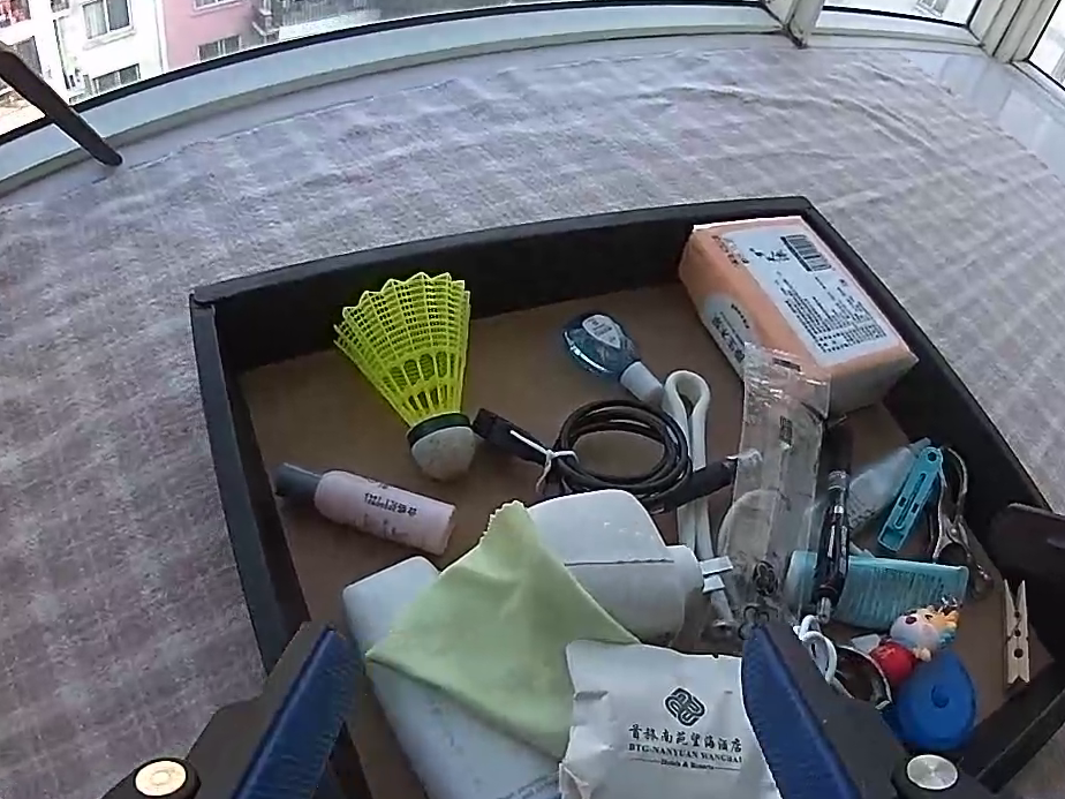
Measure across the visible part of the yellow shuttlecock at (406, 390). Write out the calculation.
Actual span ≈ 7.0 cm
Endpoints: (400, 280), (410, 451)
Apparent span = √((410 − 400)² + (451 − 280)²) = 171 px
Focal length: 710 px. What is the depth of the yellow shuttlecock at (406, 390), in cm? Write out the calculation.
Distance = focal length × actual span ÷ apparent span = 710 × 7.0 ÷ 171 = 29.1 cm
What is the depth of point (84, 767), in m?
0.20
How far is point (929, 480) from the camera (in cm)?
30.8
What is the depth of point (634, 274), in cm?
37.5
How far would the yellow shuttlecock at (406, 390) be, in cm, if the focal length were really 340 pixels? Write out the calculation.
Distance = focal length × actual span ÷ apparent span = 340 × 7.0 ÷ 171 = 13.9 cm
